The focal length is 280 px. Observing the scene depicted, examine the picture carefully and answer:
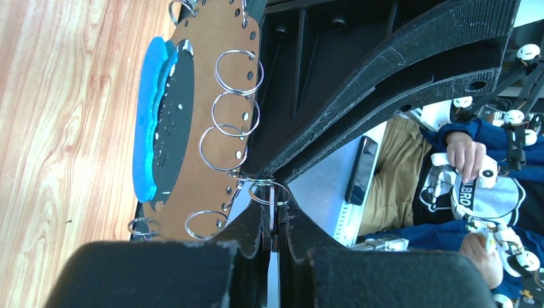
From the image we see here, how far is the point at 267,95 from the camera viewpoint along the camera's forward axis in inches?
5.28

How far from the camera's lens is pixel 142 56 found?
29.0 cm

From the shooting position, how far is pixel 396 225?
0.998 meters

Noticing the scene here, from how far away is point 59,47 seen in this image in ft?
0.792

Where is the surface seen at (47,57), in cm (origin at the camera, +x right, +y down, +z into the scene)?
(-19.8, -8.6, 23.7)

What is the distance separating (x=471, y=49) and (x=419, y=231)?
98.3cm

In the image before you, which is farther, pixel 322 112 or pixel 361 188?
pixel 361 188

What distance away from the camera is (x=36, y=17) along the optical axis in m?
0.227

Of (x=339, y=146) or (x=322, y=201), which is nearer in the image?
(x=339, y=146)

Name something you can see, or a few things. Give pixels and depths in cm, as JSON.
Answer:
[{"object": "thin silvery key blade", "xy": [272, 209], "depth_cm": 10.7}]

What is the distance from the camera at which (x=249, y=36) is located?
13.2cm

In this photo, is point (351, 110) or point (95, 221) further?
point (95, 221)

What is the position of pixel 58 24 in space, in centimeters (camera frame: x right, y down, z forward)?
(-18.9, -11.5, 23.7)

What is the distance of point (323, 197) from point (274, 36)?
49.0cm

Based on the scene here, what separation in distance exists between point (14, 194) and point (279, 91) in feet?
0.863

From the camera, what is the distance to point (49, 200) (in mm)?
258

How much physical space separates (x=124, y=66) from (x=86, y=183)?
12.4cm

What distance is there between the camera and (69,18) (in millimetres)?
241
